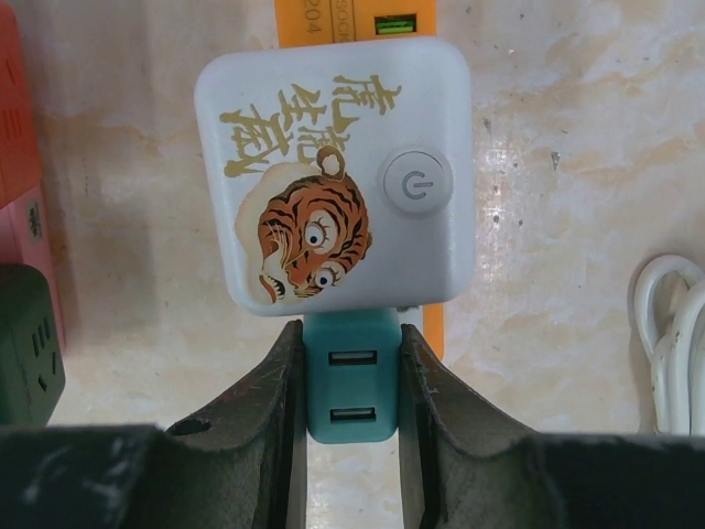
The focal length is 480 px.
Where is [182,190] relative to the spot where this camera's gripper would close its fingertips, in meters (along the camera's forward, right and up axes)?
(0.045, -0.070, 0.051)

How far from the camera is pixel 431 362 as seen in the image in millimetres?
109

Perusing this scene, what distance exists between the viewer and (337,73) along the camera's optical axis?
0.09 m

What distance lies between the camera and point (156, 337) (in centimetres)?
21.6

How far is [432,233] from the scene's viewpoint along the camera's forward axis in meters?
0.10

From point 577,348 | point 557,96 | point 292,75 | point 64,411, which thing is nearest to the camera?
point 292,75

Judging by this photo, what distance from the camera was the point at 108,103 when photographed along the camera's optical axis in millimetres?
185

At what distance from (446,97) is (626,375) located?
0.18m

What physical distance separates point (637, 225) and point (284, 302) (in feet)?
0.52

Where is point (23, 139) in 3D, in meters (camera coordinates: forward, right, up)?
(0.151, -0.102, 0.039)

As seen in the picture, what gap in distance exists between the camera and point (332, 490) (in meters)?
0.24

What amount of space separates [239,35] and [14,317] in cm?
12.0

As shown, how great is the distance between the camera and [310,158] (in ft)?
0.32

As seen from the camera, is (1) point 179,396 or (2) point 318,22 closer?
(2) point 318,22

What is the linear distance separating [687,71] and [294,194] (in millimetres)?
165

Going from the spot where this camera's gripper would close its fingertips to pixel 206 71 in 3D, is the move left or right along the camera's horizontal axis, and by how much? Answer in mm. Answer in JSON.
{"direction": "left", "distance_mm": 31}

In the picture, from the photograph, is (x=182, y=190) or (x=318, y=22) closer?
(x=318, y=22)

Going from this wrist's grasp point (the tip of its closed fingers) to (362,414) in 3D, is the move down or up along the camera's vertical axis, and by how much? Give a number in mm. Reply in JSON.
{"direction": "down", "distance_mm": 20}

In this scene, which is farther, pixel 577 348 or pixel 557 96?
pixel 577 348

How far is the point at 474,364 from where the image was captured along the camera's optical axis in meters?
0.21

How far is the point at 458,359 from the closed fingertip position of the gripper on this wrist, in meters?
0.08

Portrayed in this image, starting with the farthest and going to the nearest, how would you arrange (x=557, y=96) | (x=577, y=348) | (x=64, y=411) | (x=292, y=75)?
(x=64, y=411), (x=577, y=348), (x=557, y=96), (x=292, y=75)

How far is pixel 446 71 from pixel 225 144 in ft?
0.15

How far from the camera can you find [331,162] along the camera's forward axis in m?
0.10

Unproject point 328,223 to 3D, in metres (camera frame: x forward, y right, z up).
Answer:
(0.100, -0.005, 0.009)

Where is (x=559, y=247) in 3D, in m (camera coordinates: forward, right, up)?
(0.194, 0.086, 0.007)

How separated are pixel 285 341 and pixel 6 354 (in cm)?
8.2
